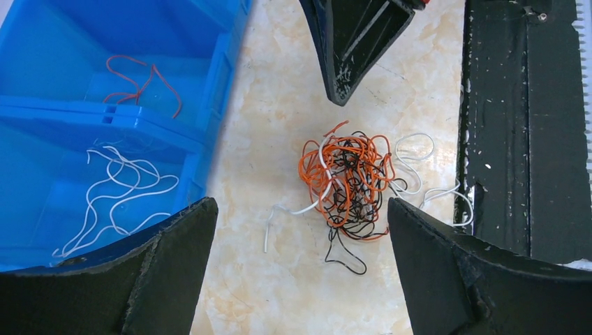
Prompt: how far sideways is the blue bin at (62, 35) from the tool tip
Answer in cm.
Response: left 30.5cm

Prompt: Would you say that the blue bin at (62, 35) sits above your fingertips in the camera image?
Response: yes

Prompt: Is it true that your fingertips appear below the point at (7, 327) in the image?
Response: no

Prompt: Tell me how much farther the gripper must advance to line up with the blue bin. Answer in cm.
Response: 29.2cm

